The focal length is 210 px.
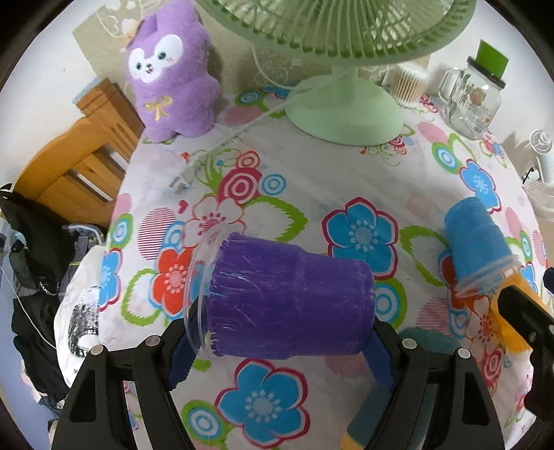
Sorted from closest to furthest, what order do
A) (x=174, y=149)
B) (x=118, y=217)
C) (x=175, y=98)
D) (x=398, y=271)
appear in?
(x=398, y=271) < (x=175, y=98) < (x=118, y=217) < (x=174, y=149)

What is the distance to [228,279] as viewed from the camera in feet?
0.256

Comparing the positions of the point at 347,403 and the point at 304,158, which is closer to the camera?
the point at 347,403

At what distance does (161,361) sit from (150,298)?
0.159 metres

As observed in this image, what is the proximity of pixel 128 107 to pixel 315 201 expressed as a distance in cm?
37.9

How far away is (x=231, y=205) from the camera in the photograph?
218mm

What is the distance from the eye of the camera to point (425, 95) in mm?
269

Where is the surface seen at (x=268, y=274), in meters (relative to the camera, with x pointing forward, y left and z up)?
(0.082, 0.004, -0.013)

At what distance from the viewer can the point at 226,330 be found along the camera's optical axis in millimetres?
76

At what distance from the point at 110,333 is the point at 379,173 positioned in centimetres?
37.1

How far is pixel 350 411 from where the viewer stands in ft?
0.439

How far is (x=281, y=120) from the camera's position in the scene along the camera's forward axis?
0.850ft

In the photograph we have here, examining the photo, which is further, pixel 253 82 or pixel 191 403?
pixel 253 82

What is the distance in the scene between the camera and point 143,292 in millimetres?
195

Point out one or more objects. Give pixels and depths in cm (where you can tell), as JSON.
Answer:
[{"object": "flowered tablecloth", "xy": [346, 180], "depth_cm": 21.3}, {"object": "purple plush toy", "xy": [172, 76], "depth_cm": 18.0}, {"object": "purple cup", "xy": [287, 297], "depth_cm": 7.9}, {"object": "wooden chair", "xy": [76, 162]}]

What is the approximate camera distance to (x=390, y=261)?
177 mm

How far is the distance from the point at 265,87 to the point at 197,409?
0.463 meters

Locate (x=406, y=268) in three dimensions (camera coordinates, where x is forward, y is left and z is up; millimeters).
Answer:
(172, -120, -25)
